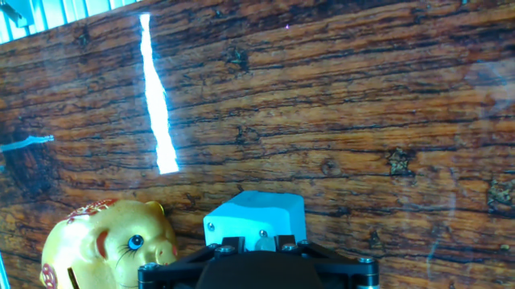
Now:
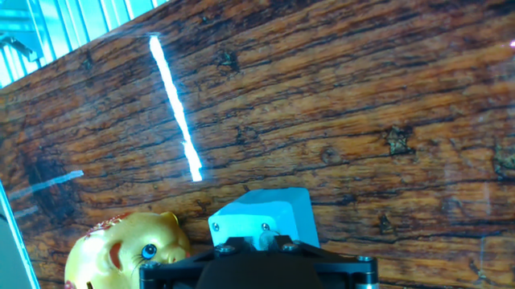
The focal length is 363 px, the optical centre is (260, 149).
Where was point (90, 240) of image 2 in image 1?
[73, 224]
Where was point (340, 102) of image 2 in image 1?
[348, 117]
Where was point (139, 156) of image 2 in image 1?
[130, 141]
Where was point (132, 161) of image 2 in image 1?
[121, 145]
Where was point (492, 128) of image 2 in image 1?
[491, 163]
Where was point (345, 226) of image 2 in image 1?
[335, 237]
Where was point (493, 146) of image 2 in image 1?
[489, 180]
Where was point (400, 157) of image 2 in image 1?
[399, 178]
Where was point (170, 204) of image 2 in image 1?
[157, 193]
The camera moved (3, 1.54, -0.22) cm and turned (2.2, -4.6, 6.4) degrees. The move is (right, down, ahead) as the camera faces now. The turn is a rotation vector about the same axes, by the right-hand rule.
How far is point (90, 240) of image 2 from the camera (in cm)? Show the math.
In image 1: (73, 224)
Lens distortion: small
Without the rotation = (73, 224) rotated by (-2.2, 4.6, -6.4) degrees = (117, 254)
Parallax in x = 117 − 90 = 27 px
Pixels from centre = 117 − 260 = -143 px
Depth = (focal length × move right − pixels from centre × move ahead) ÷ parallax = (363 × 3 − (-143) × (-0.22)) ÷ 27 = (1089 − 31.46) ÷ 27 = 1057.54 ÷ 27 = 39.2 cm
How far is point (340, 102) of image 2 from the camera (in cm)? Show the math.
In image 1: (348, 117)
Lens distortion: small
Without the rotation = (348, 117) rotated by (-2.2, 4.6, -6.4) degrees = (376, 119)
Parallax in x = 376 − 340 = 36 px
Pixels from centre = 376 − 260 = 116 px
Depth = (focal length × move right − pixels from centre × move ahead) ÷ parallax = (363 × 3 − 116 × (-0.22)) ÷ 36 = (1089 − (-25.52)) ÷ 36 = 1114.52 ÷ 36 = 31.0 cm
